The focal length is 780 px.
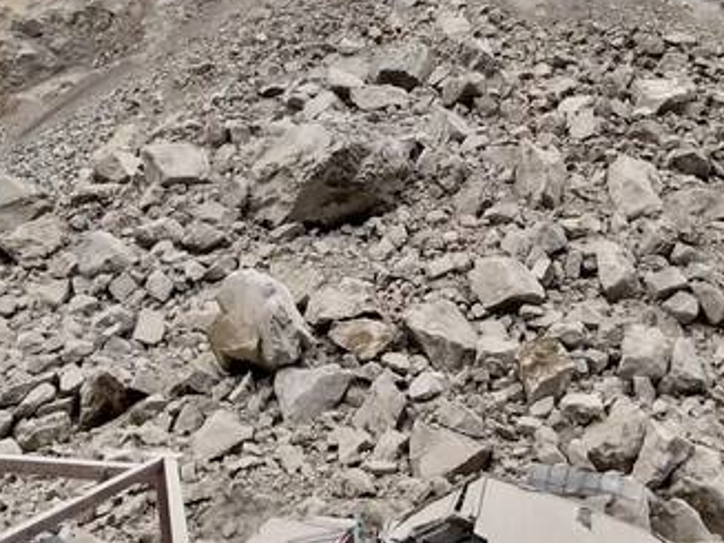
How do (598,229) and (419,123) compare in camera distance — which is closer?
(598,229)

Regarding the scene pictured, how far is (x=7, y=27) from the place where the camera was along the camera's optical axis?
18013 mm

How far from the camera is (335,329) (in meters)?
8.26

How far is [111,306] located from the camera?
31.0 feet

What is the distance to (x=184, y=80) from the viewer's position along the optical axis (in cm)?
1497

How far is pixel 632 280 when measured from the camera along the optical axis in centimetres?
855

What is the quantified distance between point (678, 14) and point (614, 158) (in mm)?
6787

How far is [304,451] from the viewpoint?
23.3ft

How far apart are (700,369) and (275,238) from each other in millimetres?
5267

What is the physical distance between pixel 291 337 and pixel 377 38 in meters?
8.36

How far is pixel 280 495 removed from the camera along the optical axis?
6.63m

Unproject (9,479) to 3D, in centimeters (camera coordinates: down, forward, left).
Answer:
(179, 731, 307)

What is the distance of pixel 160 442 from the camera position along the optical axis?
7346mm

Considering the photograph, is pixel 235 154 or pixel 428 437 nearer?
pixel 428 437

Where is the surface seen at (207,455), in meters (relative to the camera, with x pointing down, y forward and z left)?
(1.56, 7.05, 1.32)

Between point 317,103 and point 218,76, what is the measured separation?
3541 mm

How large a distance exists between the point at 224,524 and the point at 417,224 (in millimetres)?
4723

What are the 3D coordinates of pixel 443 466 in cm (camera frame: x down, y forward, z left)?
(158, 656, -70)

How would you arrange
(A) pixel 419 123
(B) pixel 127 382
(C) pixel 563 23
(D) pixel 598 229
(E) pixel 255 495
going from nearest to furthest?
(E) pixel 255 495 < (B) pixel 127 382 < (D) pixel 598 229 < (A) pixel 419 123 < (C) pixel 563 23

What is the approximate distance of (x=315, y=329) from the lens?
838 centimetres

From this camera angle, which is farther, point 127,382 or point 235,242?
point 235,242

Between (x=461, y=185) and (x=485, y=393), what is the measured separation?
3.83 metres

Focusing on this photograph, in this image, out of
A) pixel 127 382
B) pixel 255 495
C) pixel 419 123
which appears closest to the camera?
pixel 255 495
